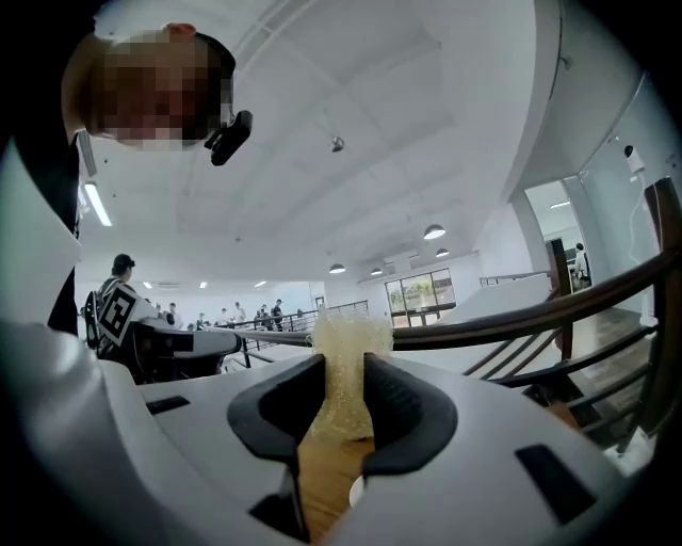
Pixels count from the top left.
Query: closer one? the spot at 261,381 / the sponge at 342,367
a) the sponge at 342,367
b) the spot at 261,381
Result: b
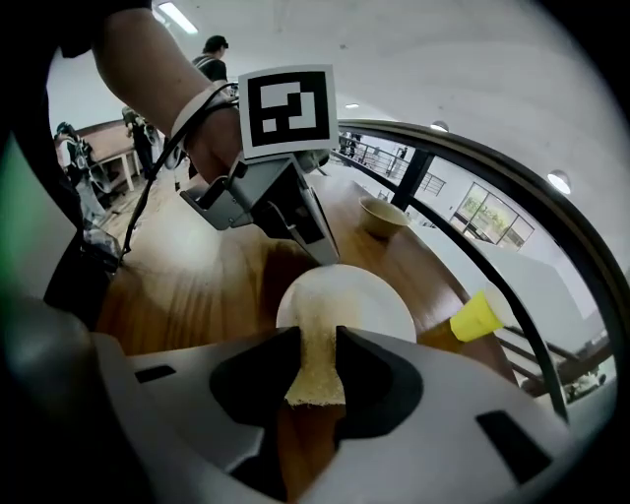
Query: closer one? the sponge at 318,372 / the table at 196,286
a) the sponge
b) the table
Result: a
